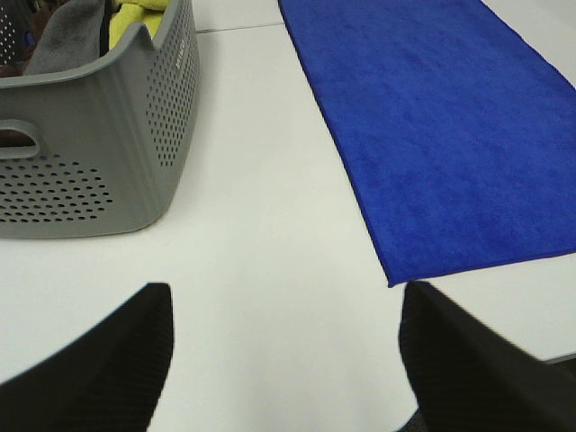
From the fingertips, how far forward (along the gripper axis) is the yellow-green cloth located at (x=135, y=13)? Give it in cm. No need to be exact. 40 cm.
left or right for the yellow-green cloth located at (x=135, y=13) Left.
